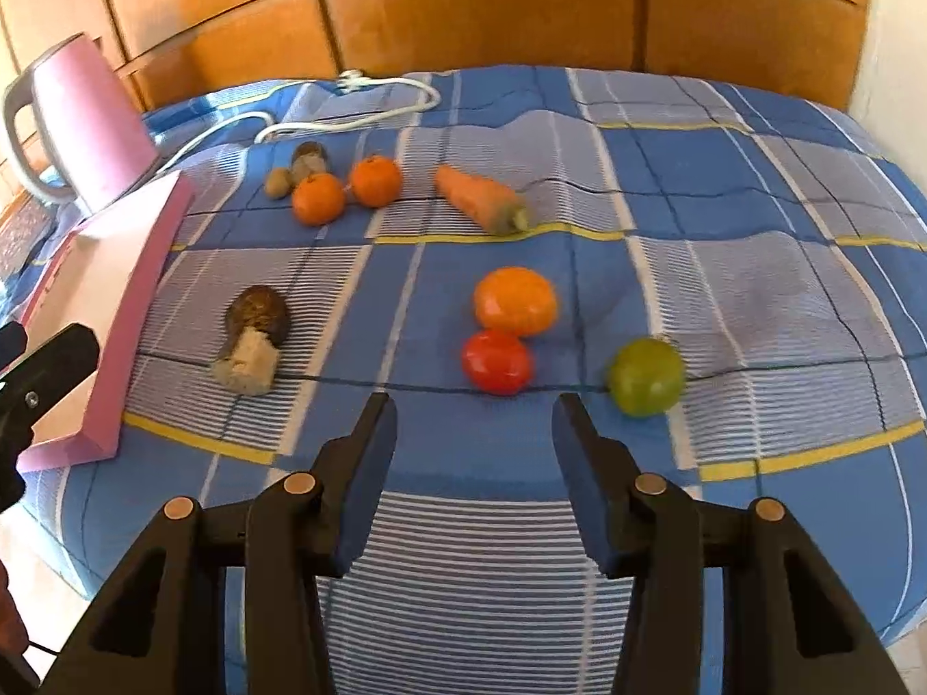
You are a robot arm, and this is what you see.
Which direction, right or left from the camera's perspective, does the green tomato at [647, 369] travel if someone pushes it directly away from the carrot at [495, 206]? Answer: right
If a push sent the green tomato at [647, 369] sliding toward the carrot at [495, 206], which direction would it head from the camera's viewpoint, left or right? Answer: left
